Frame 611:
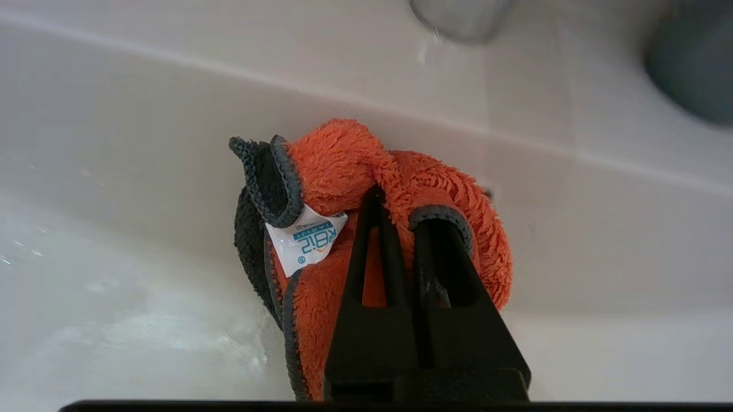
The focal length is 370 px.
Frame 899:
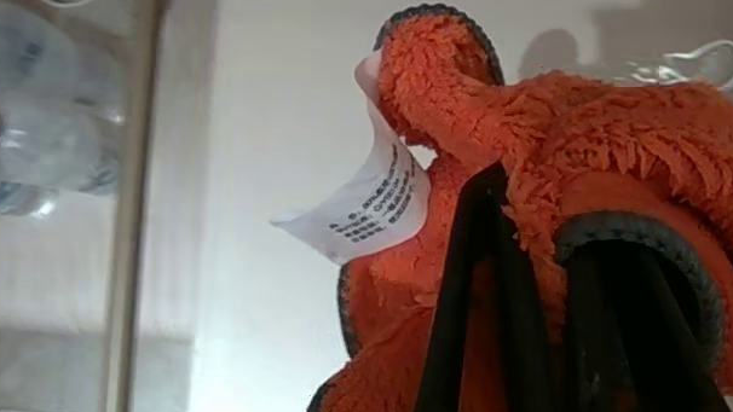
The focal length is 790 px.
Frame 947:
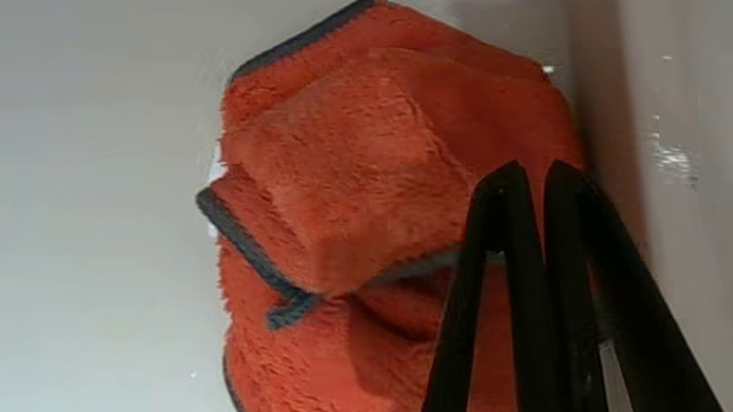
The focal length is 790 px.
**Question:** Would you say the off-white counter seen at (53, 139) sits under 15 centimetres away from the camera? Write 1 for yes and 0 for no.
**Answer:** 0

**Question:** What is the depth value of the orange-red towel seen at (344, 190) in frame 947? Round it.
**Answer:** Maybe 18 centimetres.

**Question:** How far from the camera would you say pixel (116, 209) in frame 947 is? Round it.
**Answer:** Close to 26 centimetres.

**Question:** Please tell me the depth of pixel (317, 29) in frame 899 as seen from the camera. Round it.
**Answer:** Looks like 32 centimetres.

